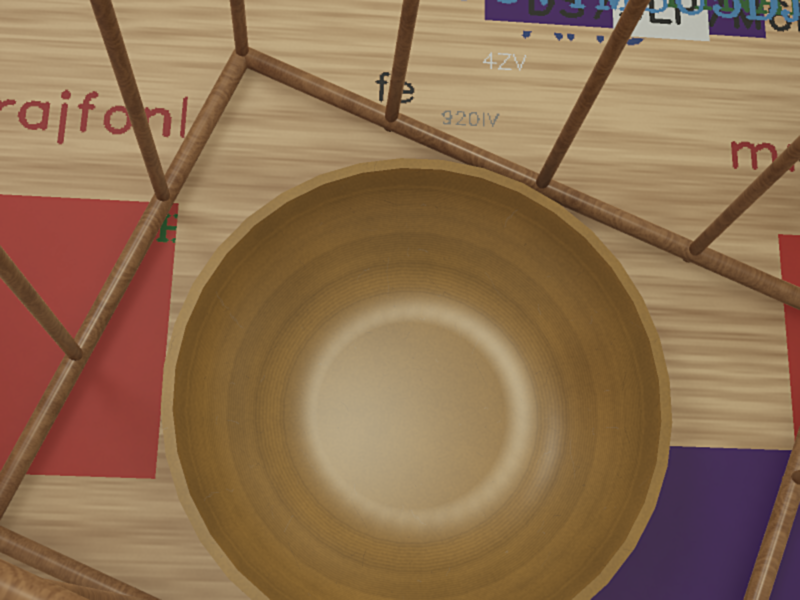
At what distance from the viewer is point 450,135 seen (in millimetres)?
342

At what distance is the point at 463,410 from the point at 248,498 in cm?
6.7

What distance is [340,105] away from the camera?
343 millimetres

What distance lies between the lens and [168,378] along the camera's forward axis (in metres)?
0.289

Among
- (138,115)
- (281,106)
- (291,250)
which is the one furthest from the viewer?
(281,106)

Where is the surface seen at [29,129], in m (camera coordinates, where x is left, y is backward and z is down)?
(0.113, -0.338, -0.052)

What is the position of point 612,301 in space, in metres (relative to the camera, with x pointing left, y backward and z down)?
(-0.060, -0.312, 0.000)

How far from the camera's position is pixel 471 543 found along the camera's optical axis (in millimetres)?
308

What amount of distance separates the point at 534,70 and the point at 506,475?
13.2 cm

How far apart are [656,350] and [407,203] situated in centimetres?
8.2

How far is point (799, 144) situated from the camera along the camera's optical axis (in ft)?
0.863

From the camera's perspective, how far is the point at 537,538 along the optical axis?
0.305 m

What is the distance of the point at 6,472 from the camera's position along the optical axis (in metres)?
0.301

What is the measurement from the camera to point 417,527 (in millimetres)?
310

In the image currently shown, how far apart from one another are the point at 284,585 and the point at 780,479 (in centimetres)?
14.9

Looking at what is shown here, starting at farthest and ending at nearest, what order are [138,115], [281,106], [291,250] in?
[281,106]
[291,250]
[138,115]

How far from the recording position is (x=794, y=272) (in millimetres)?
346

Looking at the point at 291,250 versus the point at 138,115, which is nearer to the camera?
the point at 138,115

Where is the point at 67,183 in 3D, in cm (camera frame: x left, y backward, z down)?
(10.0, -33.4, -3.5)

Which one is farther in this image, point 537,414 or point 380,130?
point 380,130

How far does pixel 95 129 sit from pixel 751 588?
0.236 metres

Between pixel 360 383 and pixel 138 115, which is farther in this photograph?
pixel 360 383

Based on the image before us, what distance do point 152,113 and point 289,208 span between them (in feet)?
0.217
